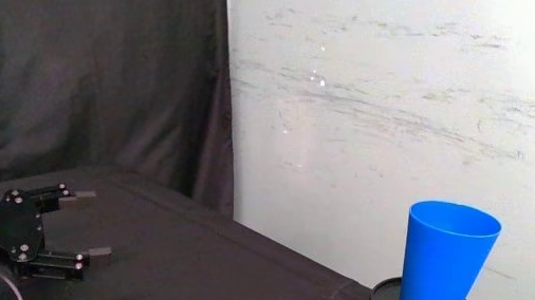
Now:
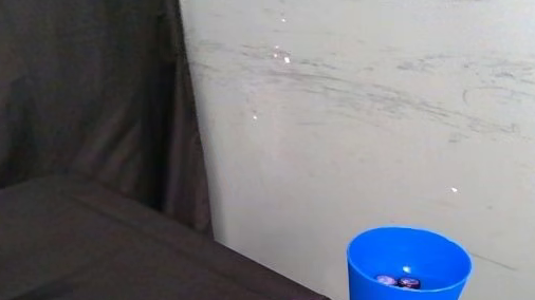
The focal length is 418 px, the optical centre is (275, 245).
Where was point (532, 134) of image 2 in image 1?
[534, 161]
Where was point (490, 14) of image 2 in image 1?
[505, 59]
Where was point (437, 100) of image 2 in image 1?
[454, 127]
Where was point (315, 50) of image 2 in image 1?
[349, 76]
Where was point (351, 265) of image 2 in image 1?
[415, 218]
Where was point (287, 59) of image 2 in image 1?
[322, 82]
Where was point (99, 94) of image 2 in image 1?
[150, 97]
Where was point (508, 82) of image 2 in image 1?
[516, 116]
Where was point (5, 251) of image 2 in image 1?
[66, 223]
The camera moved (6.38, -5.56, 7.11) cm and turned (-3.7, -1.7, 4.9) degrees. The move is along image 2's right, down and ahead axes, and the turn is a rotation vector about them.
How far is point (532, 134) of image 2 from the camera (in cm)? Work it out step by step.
Same point in image 1: (534, 161)
Lens distortion: small
Corrected for the turn = (534, 161) rotated by (3.7, 1.7, -4.9) degrees = (546, 107)
Shift in y = 107 - 134 = -27 px
Pixels from centre = 107 - 245 = -138 px
Depth = (focal length * move down - pixels from centre * move ahead) / shift = (418 * (-5.56) - (-138) * 7.11) / (-27) = (-2324.08 - (-981.18)) / (-27) = -1342.9 / (-27) = 49.7 cm
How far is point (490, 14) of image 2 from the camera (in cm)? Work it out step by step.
Same point in image 1: (505, 59)
Lens distortion: small
Corrected for the turn = (505, 59) rotated by (3.7, 1.7, -4.9) degrees = (511, 1)
Shift in x = 511 - 490 = 21 px
Pixels from centre = 511 - 275 = 236 px
Depth = (focal length * move right - pixels from centre * move ahead) / shift = (418 * 6.38 - 236 * 7.11) / 21 = (2666.84 - 1677.96) / 21 = 988.88 / 21 = 47.1 cm
